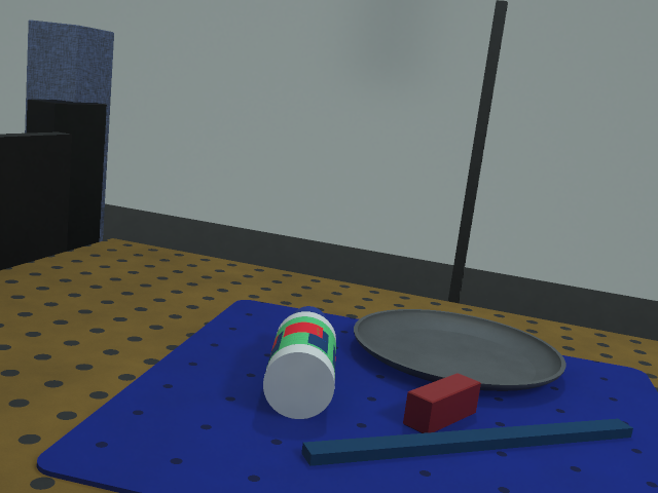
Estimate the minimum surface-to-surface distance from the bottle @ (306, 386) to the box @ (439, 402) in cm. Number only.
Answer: 4.7
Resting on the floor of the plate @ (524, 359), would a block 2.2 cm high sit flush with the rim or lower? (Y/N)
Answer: N
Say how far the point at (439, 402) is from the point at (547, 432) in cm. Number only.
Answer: 7.4
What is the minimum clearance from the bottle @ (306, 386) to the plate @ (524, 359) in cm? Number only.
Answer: 2.6
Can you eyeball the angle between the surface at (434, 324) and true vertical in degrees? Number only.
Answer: 67
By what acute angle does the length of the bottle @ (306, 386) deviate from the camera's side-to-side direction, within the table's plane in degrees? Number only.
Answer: 89
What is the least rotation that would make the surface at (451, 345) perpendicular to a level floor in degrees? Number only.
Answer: 90
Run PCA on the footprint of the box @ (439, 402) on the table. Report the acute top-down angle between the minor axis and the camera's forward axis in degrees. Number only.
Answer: 47
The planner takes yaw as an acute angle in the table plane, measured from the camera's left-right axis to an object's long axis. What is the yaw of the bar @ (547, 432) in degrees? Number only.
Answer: 21
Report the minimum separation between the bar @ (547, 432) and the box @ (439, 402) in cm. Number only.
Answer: 0.8
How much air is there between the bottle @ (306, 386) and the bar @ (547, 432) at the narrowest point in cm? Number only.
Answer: 3.5
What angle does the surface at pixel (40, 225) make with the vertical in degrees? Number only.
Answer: 0
